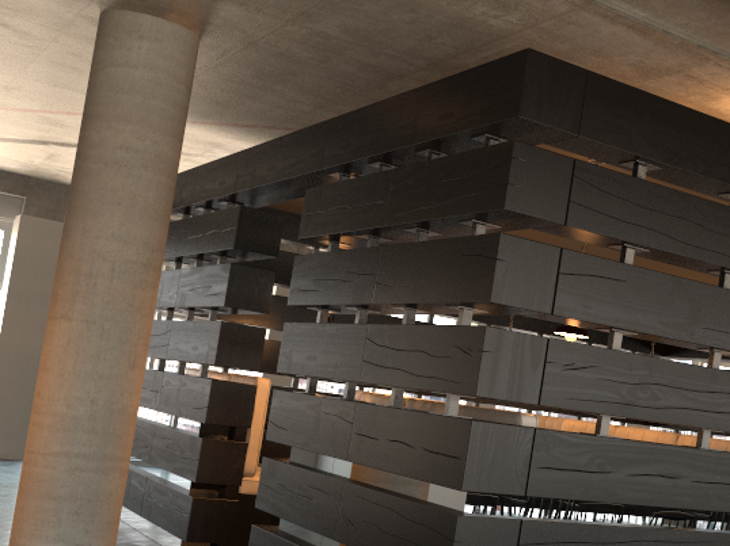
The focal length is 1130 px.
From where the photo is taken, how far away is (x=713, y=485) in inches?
199

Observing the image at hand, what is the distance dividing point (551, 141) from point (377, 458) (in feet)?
5.43

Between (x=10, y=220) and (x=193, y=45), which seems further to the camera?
(x=10, y=220)

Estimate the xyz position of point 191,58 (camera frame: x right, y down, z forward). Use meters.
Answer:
(-0.89, -1.17, 7.04)

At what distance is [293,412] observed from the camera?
651 centimetres

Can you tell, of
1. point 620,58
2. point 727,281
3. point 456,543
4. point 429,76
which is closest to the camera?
point 456,543

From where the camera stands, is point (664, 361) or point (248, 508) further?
point (248, 508)

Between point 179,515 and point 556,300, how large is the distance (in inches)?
163

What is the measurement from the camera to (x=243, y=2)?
20.5 ft

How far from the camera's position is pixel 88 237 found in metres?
6.76

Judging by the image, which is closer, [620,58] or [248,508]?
[620,58]

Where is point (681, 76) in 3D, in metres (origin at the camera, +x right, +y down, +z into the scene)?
(1.59, -1.04, 5.78)

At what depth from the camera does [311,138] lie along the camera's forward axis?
7.06m

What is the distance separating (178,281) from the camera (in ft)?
30.2

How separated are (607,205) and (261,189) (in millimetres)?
3436

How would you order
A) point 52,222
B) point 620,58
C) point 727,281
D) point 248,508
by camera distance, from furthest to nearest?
point 52,222 > point 248,508 > point 620,58 > point 727,281

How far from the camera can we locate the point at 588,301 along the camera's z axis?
4.84 meters

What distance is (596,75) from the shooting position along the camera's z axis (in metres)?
4.89

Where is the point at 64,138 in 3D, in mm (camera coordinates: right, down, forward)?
(-2471, -1135, 11391)

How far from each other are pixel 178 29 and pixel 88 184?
0.98 meters

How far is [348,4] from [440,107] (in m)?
0.80

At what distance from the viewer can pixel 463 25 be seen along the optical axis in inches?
228

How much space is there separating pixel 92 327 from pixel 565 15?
304 centimetres
